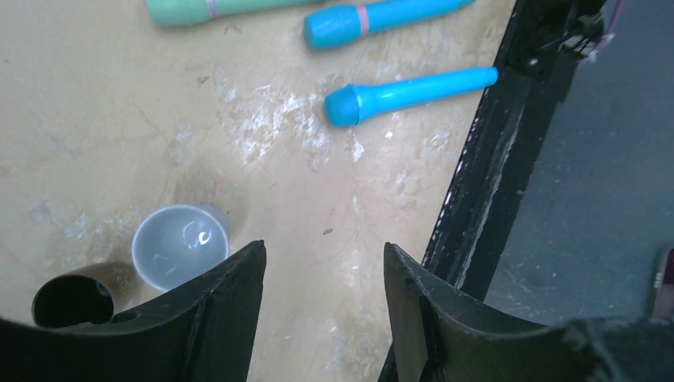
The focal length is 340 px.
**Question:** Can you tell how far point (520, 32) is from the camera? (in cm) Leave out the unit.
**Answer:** 47.2

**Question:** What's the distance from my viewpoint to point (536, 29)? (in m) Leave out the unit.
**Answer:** 0.468

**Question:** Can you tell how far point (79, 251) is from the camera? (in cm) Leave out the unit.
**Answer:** 38.5

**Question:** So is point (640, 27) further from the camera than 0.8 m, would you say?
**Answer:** no

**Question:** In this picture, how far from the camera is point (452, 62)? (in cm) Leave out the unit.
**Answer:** 46.4

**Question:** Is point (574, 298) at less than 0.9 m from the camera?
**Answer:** yes

